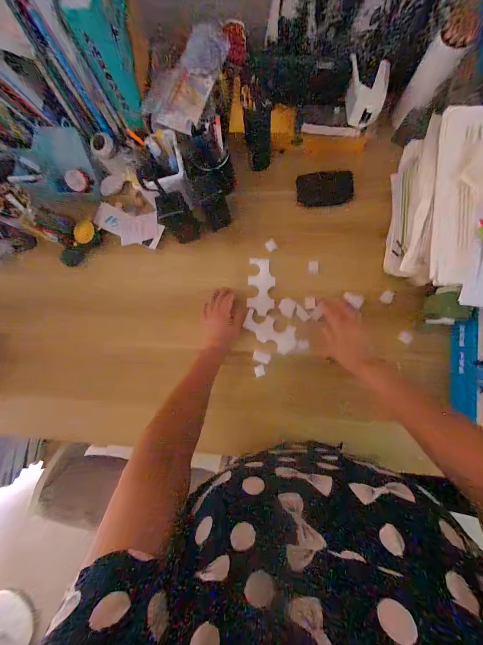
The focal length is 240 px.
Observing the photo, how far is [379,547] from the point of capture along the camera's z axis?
19.9 cm

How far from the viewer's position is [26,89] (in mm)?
492

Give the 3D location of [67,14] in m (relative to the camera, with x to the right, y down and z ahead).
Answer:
(-0.281, -0.496, 0.391)

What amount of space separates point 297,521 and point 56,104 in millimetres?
862

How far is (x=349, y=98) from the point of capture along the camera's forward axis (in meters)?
0.505

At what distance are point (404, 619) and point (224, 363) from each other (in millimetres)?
405

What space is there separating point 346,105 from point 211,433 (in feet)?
2.420

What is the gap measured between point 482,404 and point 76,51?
978mm

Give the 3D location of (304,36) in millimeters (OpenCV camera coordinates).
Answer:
(130, -585, 495)

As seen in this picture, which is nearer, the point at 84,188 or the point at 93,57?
the point at 93,57

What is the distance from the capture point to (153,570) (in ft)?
0.631

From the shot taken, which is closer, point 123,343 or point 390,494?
point 390,494

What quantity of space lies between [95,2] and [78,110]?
0.169 meters

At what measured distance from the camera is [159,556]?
0.665 feet

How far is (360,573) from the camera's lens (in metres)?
0.188

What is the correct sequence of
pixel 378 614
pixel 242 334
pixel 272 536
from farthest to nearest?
pixel 242 334
pixel 272 536
pixel 378 614

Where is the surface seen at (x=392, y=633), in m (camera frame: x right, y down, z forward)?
(0.098, 0.201, 0.157)

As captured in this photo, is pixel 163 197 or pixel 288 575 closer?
pixel 288 575

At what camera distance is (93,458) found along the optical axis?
47.3 cm

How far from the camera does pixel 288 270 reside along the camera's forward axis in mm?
558

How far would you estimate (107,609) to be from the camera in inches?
6.60

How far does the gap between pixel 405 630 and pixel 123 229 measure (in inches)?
30.05

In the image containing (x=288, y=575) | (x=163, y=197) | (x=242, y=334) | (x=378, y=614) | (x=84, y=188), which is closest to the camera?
(x=378, y=614)
